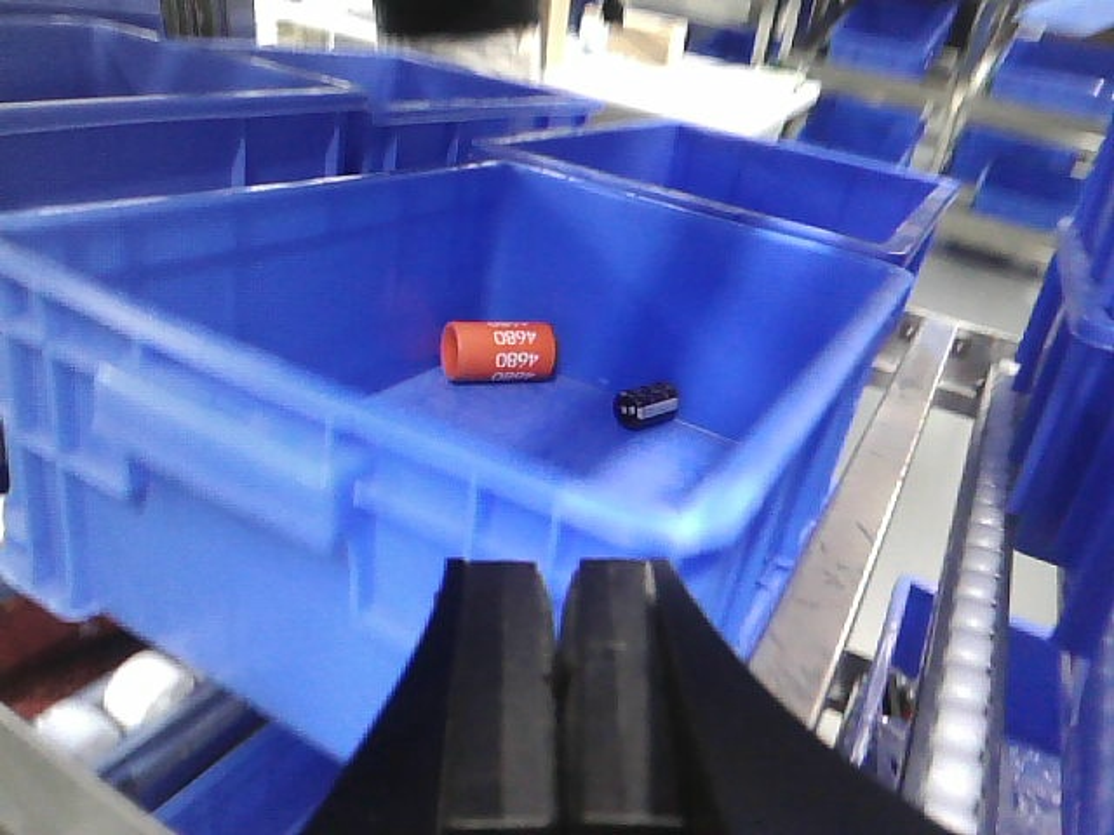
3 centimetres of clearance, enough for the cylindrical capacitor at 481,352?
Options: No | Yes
No
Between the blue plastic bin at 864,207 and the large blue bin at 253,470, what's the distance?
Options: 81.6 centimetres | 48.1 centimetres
81.6 centimetres
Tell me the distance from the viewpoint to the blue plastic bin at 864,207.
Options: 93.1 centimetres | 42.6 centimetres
93.1 centimetres
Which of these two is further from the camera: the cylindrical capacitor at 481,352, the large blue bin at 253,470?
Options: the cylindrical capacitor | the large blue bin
the cylindrical capacitor
